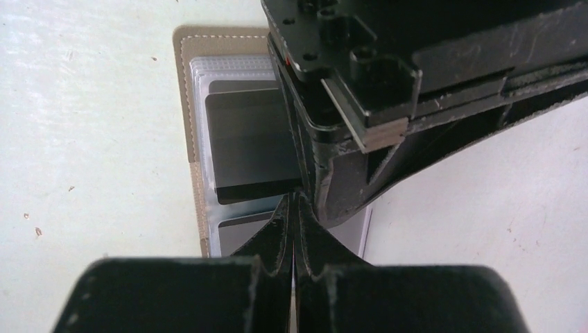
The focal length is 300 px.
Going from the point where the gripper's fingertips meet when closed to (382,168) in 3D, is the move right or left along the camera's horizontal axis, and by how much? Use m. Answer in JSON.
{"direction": "right", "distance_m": 0.032}

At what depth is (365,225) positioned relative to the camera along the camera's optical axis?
0.185m

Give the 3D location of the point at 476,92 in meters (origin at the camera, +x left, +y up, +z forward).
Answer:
(-0.042, 0.017, 0.069)

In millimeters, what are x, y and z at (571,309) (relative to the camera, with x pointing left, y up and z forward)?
(-377, -195, 408)

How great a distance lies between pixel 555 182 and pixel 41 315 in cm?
38.0

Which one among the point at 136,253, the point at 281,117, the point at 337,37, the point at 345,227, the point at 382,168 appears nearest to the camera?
the point at 337,37

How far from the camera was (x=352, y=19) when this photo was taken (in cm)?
6.4

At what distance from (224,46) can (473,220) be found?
23.1 cm

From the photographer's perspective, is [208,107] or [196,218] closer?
[208,107]

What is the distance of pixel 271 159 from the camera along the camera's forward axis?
0.138 m

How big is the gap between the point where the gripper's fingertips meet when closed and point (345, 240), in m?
0.052

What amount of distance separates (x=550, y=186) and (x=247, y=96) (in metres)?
0.288

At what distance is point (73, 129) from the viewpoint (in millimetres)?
120

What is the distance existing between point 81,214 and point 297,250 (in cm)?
11.1

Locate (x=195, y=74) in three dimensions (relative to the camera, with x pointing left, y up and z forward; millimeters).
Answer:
(39, 35, 114)

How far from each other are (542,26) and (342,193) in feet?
0.254

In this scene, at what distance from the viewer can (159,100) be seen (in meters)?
0.127

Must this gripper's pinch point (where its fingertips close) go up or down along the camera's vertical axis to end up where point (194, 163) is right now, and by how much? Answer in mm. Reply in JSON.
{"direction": "up", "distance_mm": 18}

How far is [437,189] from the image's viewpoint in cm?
21.1

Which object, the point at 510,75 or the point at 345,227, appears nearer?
the point at 510,75

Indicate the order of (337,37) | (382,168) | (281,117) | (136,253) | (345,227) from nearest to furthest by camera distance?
(337,37)
(382,168)
(281,117)
(136,253)
(345,227)

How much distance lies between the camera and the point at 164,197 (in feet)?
0.473

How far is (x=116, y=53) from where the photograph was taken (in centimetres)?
11.5

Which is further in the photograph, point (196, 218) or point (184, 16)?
point (196, 218)

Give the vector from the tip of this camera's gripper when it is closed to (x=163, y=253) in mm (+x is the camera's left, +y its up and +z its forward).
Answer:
(68, -29, 6)

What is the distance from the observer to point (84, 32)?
0.109 m

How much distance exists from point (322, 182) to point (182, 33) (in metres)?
0.082
